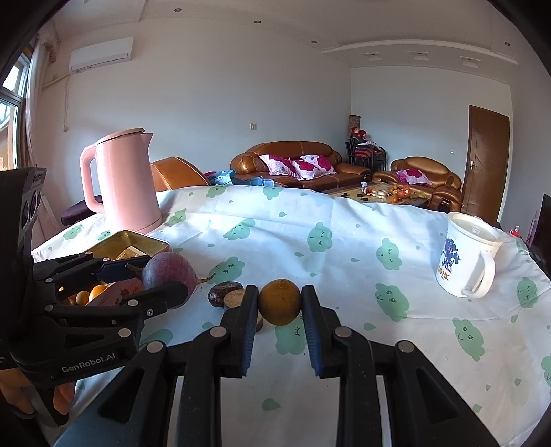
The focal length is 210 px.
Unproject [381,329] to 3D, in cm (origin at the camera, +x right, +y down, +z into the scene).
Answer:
(10.5, 9.4, 18.2)

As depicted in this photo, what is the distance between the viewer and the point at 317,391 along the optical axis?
0.13 m

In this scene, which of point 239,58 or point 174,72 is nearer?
point 174,72

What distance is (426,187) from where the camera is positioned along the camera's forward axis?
2532 mm

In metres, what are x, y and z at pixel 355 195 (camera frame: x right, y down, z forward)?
(0.687, -0.365, 1.755)

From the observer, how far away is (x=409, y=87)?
8.871 feet

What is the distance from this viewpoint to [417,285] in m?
0.24

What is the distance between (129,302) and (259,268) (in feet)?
0.66

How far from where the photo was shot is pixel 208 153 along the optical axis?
8.071ft

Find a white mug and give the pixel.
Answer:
(467, 254)

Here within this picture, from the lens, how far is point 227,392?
130 millimetres

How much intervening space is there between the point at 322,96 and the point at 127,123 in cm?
328.5

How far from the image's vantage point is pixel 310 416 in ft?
0.37

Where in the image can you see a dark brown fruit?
(222, 292)

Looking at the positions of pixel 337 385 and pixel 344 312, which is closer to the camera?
pixel 337 385

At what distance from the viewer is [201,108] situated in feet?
7.11

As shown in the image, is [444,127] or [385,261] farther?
[444,127]

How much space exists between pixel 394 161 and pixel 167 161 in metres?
3.65

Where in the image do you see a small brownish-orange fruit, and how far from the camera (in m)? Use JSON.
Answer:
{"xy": [280, 306], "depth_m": 0.106}

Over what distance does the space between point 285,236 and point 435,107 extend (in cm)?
429.0
